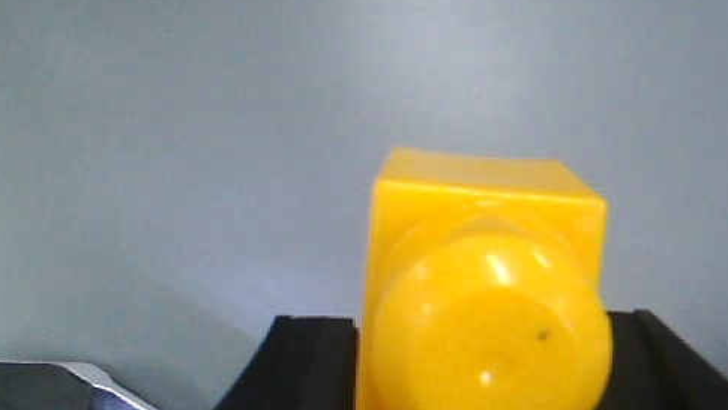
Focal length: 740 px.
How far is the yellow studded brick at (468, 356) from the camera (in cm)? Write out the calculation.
Actual size ≈ 3.3 cm
Opposite edges: (360, 350), (611, 366)
Apparent size = √((611 - 360)² + (366 - 350)²) = 252 px
Distance = focal length × actual size / apparent size = 740 × 3.3 / 252 = 9.7 cm
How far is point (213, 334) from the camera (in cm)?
114.5
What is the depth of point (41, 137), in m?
1.127
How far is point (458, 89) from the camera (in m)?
1.091
